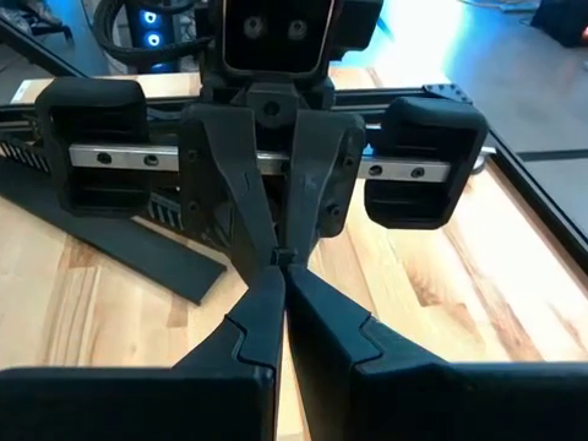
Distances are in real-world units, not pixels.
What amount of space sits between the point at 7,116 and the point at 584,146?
98.04 inches

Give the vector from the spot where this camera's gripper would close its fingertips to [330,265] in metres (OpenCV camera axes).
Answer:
(0.037, 0.030, 0.330)

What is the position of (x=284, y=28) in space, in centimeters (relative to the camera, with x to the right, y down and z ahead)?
(-0.4, -7.9, 16.4)

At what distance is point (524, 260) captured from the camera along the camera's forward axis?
46.7 cm

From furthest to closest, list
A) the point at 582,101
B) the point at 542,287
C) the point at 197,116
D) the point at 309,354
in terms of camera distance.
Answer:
the point at 582,101, the point at 542,287, the point at 197,116, the point at 309,354

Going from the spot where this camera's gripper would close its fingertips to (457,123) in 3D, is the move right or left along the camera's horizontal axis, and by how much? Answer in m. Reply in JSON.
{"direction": "right", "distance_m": 0.066}

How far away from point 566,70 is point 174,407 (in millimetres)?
3393

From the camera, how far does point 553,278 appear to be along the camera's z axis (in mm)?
452

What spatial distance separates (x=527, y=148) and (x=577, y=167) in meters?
0.228

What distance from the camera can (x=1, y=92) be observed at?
61.4 cm

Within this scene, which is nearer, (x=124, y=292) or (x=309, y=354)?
(x=309, y=354)

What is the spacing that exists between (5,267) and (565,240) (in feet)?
2.046

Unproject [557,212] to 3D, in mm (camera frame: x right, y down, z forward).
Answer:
(313, -10, 500)

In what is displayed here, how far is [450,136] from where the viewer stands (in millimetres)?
181

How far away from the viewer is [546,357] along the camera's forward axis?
38.7cm

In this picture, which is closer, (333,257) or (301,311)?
(301,311)

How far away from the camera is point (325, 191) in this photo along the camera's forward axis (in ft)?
0.542

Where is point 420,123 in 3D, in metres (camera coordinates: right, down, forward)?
(0.053, -0.041, 0.173)

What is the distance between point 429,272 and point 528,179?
0.693 ft

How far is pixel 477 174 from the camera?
56.6 centimetres

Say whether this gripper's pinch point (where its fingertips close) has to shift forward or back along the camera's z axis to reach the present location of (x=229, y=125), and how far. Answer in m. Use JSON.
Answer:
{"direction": "forward", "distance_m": 0.038}

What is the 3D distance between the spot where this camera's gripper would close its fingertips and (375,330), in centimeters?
4.1

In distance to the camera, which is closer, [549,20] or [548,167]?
[548,167]

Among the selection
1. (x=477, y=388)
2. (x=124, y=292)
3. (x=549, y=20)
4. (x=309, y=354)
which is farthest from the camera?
(x=549, y=20)

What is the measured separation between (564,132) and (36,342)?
2.565m

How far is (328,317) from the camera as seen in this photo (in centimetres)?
7.5

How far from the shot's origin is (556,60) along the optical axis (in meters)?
2.840
